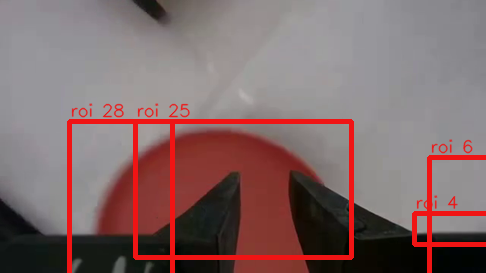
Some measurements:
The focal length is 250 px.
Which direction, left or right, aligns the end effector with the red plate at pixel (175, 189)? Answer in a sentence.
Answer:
The lateral correction needed for the red plate at pixel (175, 189) is to the left.
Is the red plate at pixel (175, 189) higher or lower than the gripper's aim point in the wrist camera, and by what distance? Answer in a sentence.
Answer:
The vertical component of the red plate at pixel (175, 189)'s offset from the gripper axis, in the wrist image, is 6.5 cm down.
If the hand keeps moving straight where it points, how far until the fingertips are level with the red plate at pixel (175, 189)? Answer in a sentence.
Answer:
In the pointing direction, the distance still to close between the jaws and the red plate at pixel (175, 189) is 9.9 cm.
